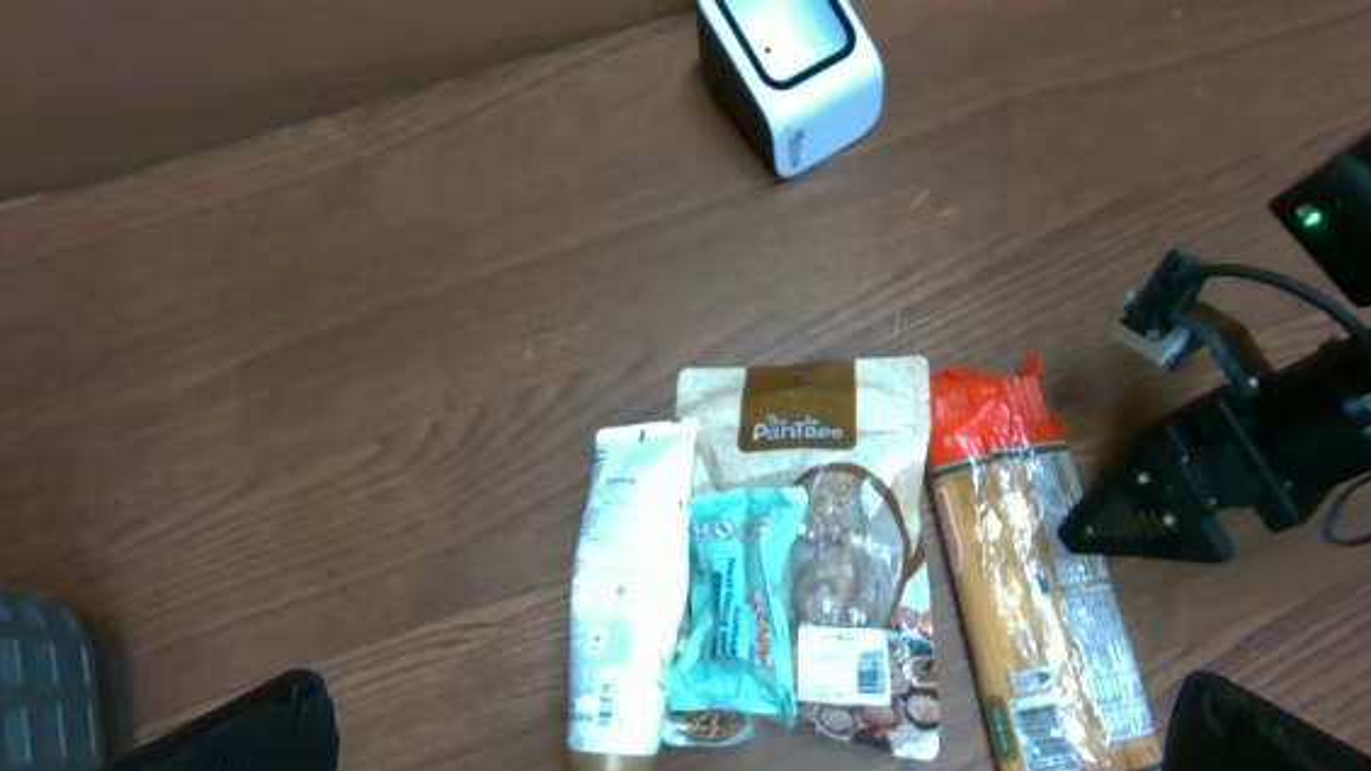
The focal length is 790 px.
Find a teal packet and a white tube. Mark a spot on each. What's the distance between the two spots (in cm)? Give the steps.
Teal packet: at (731, 667), depth ≈ 42.4 cm
White tube: at (629, 561), depth ≈ 44.8 cm
Gap in the image plane ≈ 7.9 cm
Depth gap = 44.8 - 42.4 = 2.4 cm
Distance = √(gap in the image plane² + depth gap²) = √(7.9² + 2.4²) = 8.3 cm
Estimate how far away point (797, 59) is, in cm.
50.3
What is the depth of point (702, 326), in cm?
52.6
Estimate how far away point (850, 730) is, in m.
0.420
